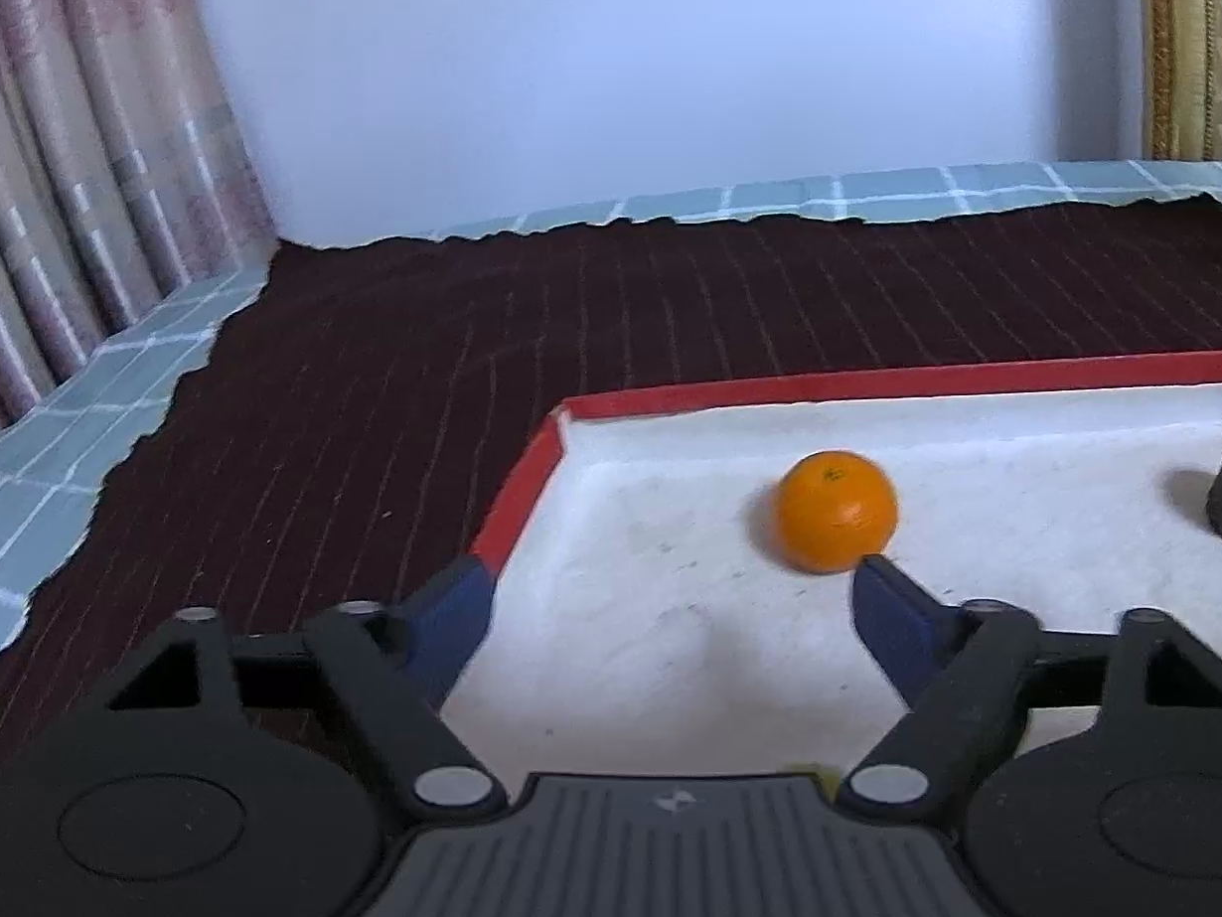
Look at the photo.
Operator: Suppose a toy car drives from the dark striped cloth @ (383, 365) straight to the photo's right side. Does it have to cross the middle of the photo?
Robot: Yes
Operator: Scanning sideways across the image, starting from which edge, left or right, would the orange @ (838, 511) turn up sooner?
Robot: Right
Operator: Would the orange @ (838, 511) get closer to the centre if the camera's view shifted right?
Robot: Yes
